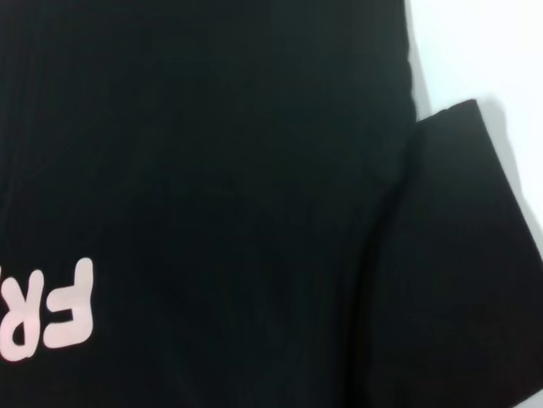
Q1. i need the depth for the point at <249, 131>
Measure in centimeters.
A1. 28.4

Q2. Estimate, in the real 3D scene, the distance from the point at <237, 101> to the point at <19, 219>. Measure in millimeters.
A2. 166

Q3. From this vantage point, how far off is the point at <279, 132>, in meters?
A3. 0.275

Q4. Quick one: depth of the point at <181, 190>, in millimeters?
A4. 288

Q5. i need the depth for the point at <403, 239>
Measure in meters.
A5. 0.227

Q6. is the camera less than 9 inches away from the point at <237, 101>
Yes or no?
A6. no

